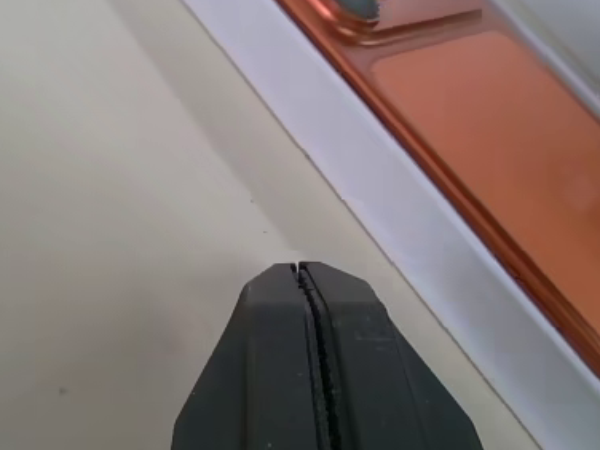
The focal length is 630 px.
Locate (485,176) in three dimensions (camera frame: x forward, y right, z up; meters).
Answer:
(0.135, 0.038, 0.010)

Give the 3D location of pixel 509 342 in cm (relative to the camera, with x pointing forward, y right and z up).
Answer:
(12.5, 4.0, -2.3)

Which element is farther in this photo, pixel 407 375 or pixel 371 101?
pixel 371 101

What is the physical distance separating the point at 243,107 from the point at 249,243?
0.039 meters

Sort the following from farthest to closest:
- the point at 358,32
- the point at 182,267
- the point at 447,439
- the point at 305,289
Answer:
the point at 358,32
the point at 182,267
the point at 305,289
the point at 447,439

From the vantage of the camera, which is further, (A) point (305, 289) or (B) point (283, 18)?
(B) point (283, 18)

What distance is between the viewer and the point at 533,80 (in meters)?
0.171

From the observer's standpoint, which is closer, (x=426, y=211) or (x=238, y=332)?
(x=238, y=332)

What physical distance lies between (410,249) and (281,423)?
0.078 m

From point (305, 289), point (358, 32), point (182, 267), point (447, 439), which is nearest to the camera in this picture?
point (447, 439)

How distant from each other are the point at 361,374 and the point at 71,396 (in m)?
0.047

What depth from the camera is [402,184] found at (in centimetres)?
13.0

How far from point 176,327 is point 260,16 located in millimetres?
76

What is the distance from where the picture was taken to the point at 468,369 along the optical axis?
13.2 cm

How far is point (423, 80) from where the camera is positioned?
0.145 m

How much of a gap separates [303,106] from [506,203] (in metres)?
0.048

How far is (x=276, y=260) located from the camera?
0.420ft

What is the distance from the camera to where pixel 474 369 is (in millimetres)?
132

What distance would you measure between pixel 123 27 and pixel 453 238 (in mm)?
90

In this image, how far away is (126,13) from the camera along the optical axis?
0.149m

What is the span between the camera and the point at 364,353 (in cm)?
6.9

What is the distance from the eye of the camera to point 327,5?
143 millimetres

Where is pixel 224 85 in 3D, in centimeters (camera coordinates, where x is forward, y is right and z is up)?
(15.1, -1.8, 3.4)
